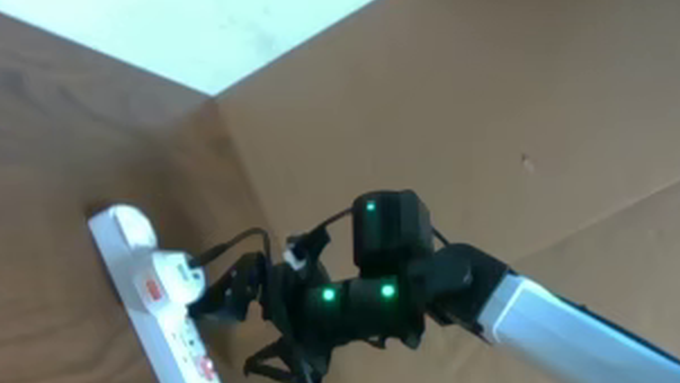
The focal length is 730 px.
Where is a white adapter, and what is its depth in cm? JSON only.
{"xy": [158, 282], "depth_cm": 61.0}
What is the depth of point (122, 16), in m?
0.776
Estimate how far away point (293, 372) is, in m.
0.686
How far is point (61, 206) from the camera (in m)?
0.616
